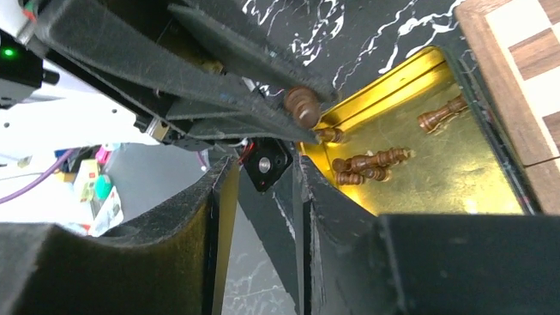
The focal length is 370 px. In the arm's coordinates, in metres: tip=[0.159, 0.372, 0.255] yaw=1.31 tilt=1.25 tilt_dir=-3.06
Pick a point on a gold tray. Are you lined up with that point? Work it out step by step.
Gold tray: at (449, 179)
Spot straight below the gripper: (469, 183)
Offset right in the image ≈ -0.017 m
Offset up in the image ≈ 0.004 m
Image right, in the arm's axes = (cos(yaw), sin(yaw)) = (cos(1.31), sin(1.31)) = (0.258, 0.966)
Image up, in the arm's axes = (-sin(yaw), cos(yaw)) = (-0.966, 0.258)
Move = offset right × image right + offset up × image up = -0.017 × (0.258, 0.966) + 0.004 × (-0.966, 0.258) = (-0.008, -0.015) m
Target = tip + move = (0.159, 0.372) + (-0.008, -0.015) = (0.151, 0.357) m
Length of the move = √((-0.008)² + (-0.015)²) = 0.017 m
Lined up (within 0.02 m)? 0.017 < 0.02, so yes
